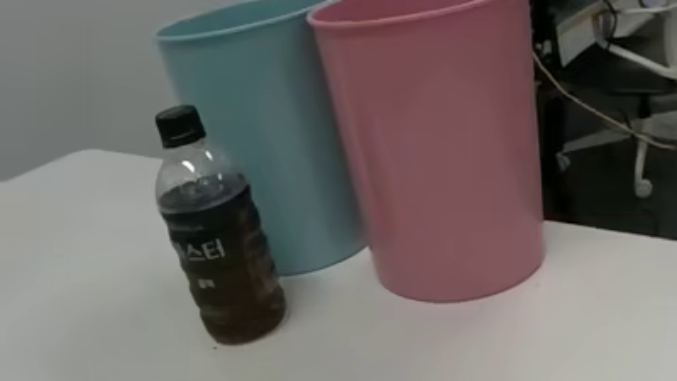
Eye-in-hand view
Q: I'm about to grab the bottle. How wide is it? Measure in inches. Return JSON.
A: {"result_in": 2.5}
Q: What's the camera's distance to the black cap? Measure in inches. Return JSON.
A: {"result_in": 18.0}
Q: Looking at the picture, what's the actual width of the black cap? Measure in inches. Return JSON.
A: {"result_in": 1.1}
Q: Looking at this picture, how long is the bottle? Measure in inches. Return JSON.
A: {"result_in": 7.3}
